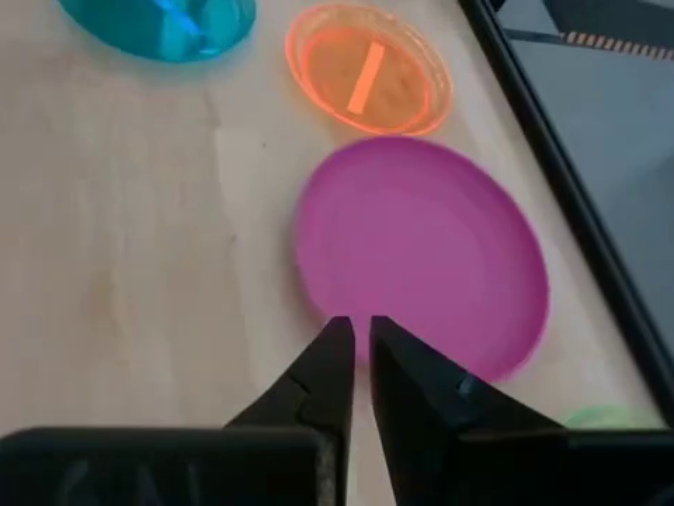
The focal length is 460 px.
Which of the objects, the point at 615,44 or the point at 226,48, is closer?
the point at 226,48

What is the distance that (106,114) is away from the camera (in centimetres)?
30.0

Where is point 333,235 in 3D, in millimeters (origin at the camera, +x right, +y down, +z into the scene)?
(-3, -12, 313)

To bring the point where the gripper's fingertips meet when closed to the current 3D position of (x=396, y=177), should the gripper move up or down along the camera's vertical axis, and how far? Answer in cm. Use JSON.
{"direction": "up", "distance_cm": 7.7}

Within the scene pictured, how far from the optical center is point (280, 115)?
1.149 feet

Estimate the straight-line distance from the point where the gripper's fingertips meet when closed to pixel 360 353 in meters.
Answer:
0.182

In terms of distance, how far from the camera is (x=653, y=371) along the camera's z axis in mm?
359

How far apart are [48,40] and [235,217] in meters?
0.186

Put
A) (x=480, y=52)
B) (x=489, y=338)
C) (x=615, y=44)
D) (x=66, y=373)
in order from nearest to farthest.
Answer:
(x=66, y=373) → (x=489, y=338) → (x=480, y=52) → (x=615, y=44)

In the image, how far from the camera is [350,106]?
379mm

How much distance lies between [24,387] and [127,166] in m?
0.144

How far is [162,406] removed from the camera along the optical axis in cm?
23.7

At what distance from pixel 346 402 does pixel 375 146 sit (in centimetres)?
29.4

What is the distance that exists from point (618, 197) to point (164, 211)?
7.047 ft

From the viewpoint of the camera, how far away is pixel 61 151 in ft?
0.913

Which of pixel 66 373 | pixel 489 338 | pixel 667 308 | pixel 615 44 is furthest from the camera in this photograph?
pixel 615 44

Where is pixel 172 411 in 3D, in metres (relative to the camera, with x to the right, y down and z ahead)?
(-0.089, 0.085, 0.238)

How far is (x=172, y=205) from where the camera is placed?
288mm

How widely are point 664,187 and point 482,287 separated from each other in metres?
2.273

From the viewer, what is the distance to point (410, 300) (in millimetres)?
315

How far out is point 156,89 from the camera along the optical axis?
0.322m

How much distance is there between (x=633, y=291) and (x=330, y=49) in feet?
1.073

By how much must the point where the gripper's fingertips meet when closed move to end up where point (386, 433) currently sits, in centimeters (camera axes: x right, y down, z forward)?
(0.5, 1.6, -2.1)

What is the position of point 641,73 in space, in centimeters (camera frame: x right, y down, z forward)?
(160.5, -94.9, 247.2)

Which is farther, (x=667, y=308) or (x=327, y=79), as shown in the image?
(x=667, y=308)

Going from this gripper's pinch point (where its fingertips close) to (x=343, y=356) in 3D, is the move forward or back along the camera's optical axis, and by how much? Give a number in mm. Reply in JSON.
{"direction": "back", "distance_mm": 28}

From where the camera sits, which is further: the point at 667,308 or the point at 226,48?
the point at 667,308
